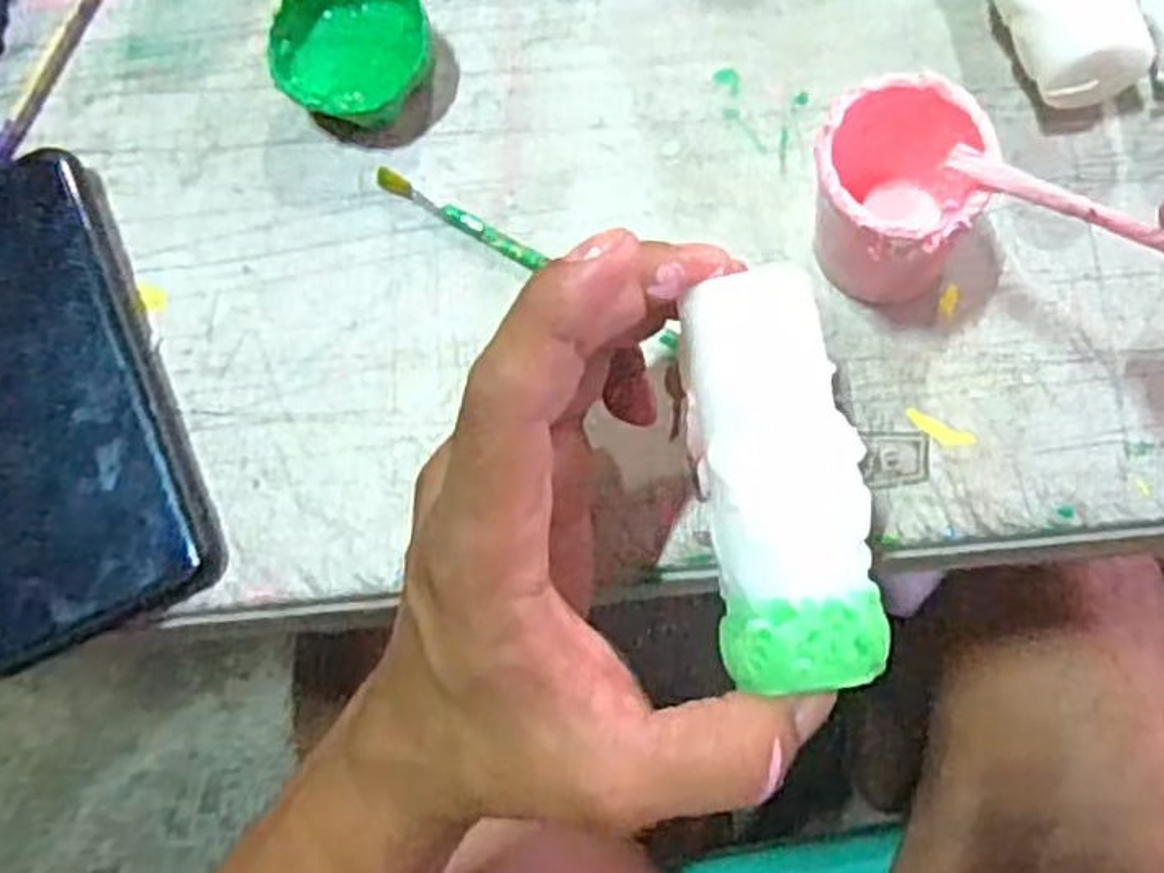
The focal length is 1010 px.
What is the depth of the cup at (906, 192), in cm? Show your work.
Edge pixels: (906, 74), (906, 309)
True span ~ 7.2 cm
Apparent span = 309 - 74 = 235 px
Distance = focal length * true span / apparent span = 1010 * 7.2 / 235 = 30.9 cm
